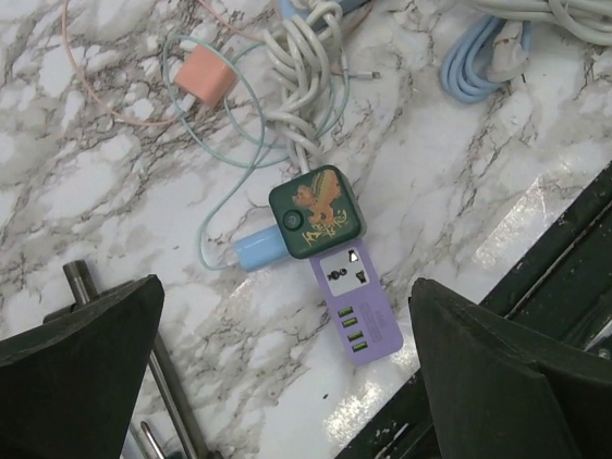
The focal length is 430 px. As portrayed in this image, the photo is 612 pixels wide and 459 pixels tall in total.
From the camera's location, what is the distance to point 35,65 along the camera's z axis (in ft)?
1.409

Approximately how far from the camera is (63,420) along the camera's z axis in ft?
0.285

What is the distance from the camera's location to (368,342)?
1.165 ft

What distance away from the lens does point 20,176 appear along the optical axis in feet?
1.383

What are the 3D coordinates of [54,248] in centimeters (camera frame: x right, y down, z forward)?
(-24.5, 1.9, 41.3)

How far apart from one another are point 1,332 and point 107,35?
12.27 inches

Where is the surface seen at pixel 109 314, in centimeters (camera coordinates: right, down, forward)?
(-5.1, 2.2, 10.9)

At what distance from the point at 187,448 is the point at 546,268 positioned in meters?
0.355

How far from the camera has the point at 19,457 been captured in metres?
0.073

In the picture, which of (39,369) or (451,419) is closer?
(39,369)

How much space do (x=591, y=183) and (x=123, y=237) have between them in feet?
1.437

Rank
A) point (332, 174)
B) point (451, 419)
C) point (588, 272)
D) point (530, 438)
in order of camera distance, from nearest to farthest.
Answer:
1. point (530, 438)
2. point (451, 419)
3. point (332, 174)
4. point (588, 272)

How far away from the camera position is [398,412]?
0.381 meters

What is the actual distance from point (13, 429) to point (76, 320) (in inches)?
1.28

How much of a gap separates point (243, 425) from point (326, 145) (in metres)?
0.271

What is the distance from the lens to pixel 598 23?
1.216 feet

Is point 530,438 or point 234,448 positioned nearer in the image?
point 530,438

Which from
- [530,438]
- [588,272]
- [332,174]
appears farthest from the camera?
[588,272]

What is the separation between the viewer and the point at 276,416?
38.6 cm

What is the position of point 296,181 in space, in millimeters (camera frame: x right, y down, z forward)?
(-7, -35, 311)

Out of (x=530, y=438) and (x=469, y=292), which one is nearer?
(x=530, y=438)

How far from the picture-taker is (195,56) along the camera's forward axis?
15.30 inches

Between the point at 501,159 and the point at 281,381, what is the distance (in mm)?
286
